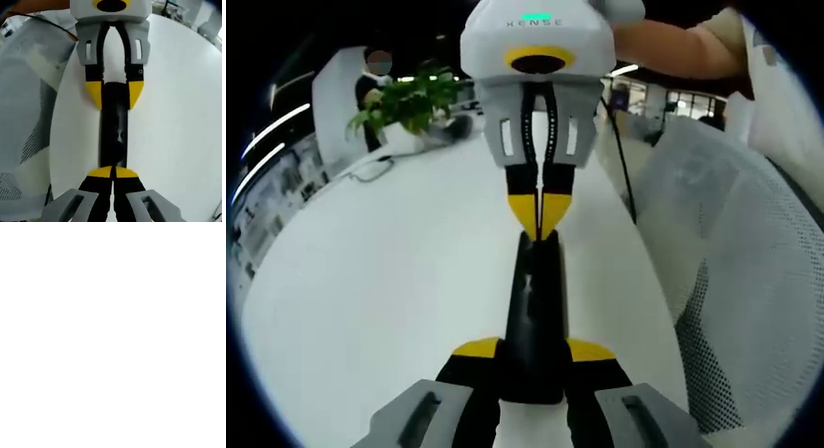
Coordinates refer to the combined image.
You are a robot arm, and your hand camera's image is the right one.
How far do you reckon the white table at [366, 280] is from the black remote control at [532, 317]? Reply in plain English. A straight line from the white table at [366, 280] to the black remote control at [532, 317] would be 189 mm long.
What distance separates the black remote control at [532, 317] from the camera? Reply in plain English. Along the camera's viewing axis, the black remote control at [532, 317] is 127 mm out.
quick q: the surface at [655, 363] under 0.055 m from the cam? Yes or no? no
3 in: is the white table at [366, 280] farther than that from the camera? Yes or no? yes
